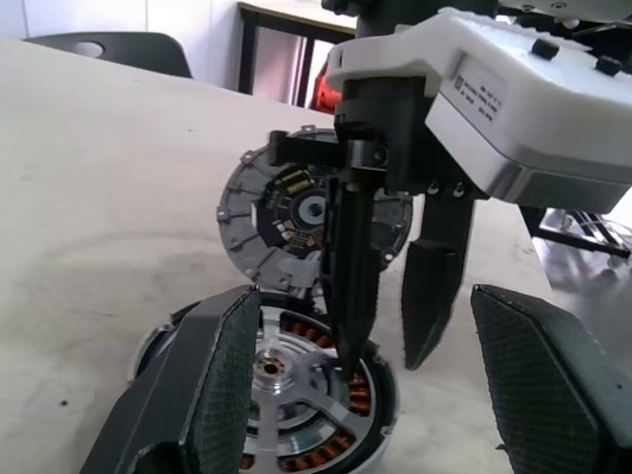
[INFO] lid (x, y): <280, 214>
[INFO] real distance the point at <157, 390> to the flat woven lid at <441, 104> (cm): flat woven lid not visible
